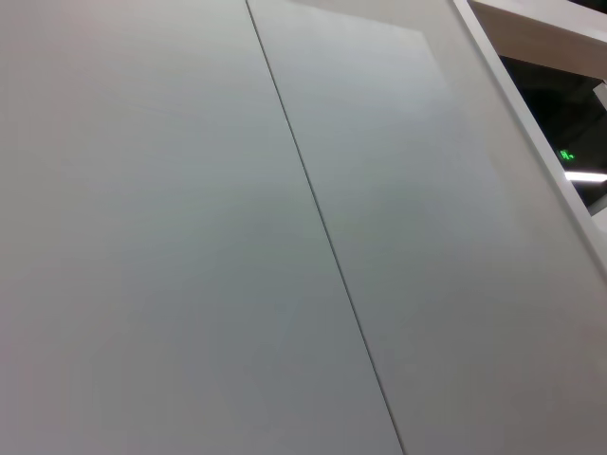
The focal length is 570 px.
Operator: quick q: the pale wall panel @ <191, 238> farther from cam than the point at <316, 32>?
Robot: No.
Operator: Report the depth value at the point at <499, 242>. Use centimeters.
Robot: 101.1
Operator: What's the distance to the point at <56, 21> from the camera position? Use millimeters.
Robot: 715
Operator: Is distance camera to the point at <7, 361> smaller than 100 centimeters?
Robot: Yes.
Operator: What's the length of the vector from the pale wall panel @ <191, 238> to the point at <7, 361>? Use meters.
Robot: 0.229
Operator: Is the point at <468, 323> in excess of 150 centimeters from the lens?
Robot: No.
